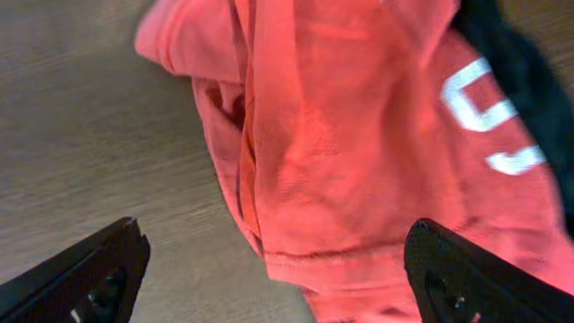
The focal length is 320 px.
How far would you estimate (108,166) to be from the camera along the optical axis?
179 millimetres

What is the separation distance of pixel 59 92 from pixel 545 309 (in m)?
0.223

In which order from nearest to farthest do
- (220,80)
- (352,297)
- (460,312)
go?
(460,312) < (352,297) < (220,80)

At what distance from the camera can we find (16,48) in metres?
0.179

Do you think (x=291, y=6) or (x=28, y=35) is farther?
(x=28, y=35)

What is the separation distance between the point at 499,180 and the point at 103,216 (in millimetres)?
197

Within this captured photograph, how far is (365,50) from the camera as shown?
0.150 metres

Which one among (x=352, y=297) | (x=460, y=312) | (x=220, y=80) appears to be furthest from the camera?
(x=220, y=80)

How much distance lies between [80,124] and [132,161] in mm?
37

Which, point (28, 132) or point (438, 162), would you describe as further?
point (28, 132)

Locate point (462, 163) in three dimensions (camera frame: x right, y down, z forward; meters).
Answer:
(0.075, 0.001, 0.141)

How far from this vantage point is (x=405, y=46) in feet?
0.486

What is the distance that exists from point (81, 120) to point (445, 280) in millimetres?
193

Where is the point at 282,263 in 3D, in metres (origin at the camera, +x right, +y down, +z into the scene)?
(-0.002, 0.048, 0.153)

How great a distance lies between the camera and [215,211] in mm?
180

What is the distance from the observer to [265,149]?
15.3cm

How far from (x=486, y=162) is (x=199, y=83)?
142 millimetres

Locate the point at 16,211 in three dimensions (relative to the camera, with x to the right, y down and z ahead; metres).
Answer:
(-0.152, 0.028, 0.174)

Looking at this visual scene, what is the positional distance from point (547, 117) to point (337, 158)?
98mm

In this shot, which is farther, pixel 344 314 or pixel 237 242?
pixel 237 242

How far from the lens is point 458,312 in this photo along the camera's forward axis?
0.079 metres

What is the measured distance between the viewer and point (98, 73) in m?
0.182

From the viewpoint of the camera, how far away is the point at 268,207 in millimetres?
152
